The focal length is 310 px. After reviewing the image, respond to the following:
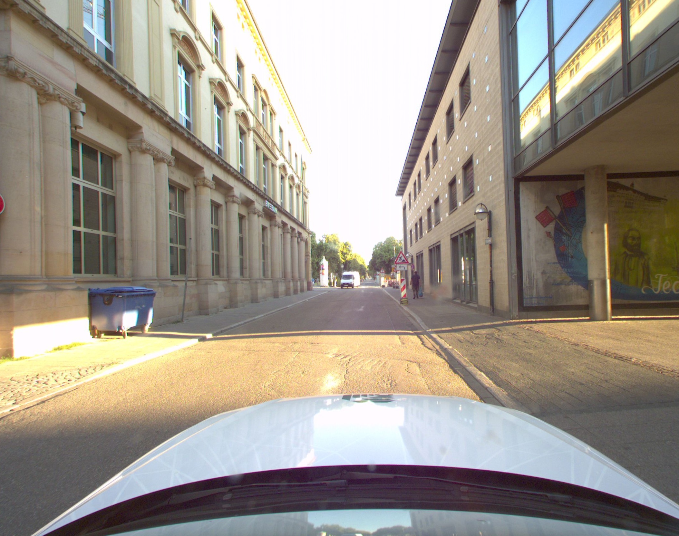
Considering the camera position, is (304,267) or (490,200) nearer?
(490,200)

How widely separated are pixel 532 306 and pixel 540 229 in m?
2.25

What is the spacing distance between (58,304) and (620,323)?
13382 mm

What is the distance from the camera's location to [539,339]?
20.4 feet

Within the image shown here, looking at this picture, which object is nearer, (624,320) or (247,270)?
(624,320)

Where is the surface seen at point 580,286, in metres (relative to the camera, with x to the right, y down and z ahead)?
(7.15, 0.54, 8.73)

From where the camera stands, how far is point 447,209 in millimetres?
15939

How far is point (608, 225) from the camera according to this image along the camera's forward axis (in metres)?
8.71

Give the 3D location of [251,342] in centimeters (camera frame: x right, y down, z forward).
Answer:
(-221, 188, 811)

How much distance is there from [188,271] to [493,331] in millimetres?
12225

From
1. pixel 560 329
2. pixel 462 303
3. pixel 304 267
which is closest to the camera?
pixel 560 329

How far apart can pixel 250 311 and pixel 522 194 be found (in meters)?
12.5

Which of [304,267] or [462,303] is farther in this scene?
[304,267]

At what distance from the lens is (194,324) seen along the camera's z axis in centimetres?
1136

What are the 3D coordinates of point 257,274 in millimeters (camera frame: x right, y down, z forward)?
(-5128, 411, 20368)

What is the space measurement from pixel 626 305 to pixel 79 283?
15.2 meters

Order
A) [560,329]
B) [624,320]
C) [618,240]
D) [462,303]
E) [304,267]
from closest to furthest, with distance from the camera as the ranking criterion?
[560,329] < [624,320] < [618,240] < [462,303] < [304,267]

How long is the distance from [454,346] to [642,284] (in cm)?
681

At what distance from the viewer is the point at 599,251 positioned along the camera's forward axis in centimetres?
801

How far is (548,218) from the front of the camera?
29.0ft

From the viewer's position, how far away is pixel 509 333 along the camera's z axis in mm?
7113

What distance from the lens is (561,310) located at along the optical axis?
344 inches

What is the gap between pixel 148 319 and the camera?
9.60 m
